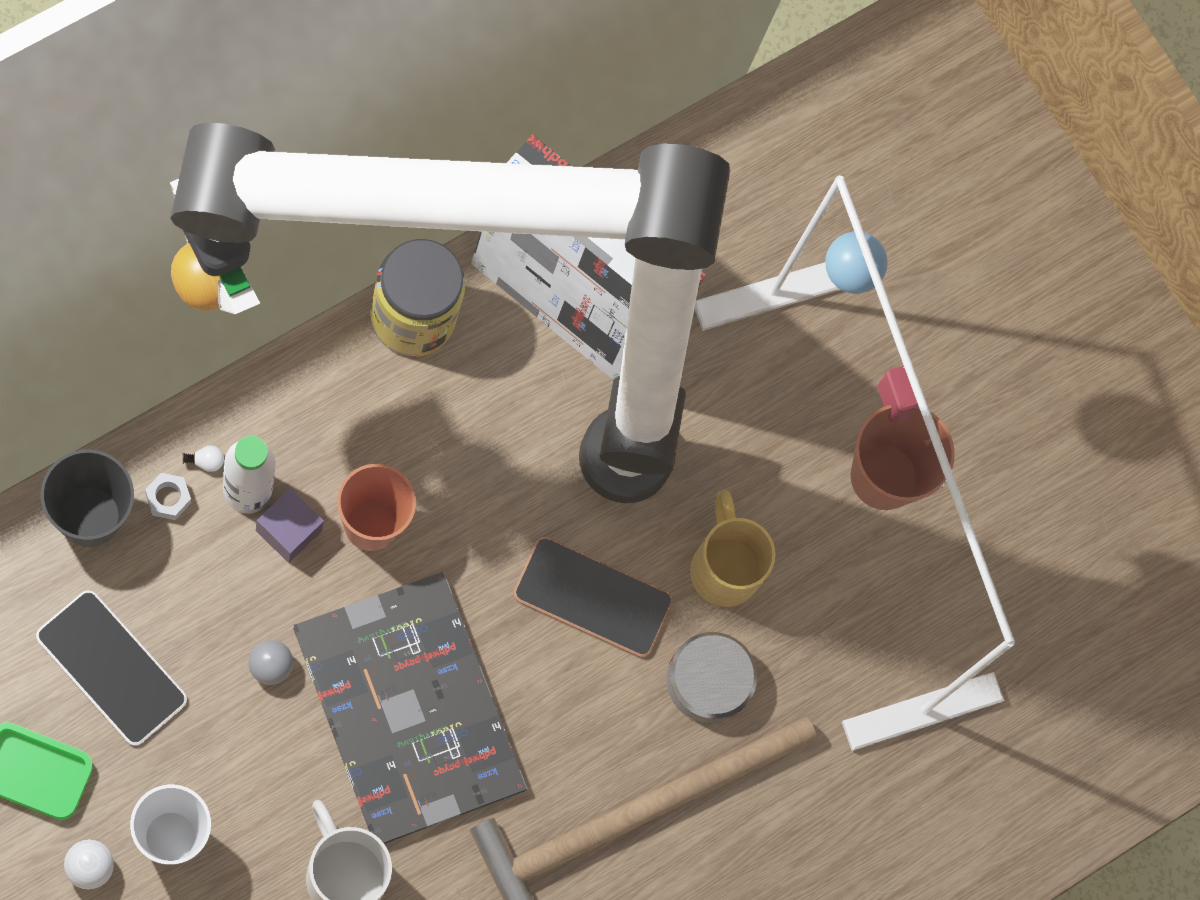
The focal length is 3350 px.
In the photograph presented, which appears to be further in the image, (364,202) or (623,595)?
(623,595)

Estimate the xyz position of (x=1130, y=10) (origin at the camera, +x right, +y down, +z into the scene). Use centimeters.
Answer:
(50.8, -42.1, 320.9)

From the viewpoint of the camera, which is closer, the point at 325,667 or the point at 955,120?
the point at 325,667

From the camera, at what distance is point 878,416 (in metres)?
3.018

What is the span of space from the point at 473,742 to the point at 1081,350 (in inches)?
29.26

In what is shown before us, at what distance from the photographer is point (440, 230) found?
409.0cm

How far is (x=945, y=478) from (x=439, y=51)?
779mm

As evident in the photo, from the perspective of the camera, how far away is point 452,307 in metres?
3.198

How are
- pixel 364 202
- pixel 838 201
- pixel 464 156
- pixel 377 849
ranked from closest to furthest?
pixel 364 202 → pixel 377 849 → pixel 838 201 → pixel 464 156

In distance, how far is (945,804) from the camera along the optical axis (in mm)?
3261

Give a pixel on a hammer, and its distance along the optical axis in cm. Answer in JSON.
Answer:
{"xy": [629, 813], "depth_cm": 319.5}

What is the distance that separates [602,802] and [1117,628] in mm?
547

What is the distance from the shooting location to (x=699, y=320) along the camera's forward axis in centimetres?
334.7

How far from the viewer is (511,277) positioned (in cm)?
328.5

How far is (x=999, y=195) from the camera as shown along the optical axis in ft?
11.238

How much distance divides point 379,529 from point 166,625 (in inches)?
8.87

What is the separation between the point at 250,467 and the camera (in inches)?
122.27

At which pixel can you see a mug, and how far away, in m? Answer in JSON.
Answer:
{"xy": [346, 862], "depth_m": 3.172}

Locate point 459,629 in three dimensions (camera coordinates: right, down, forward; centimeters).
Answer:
(-13.5, 17.3, 322.9)
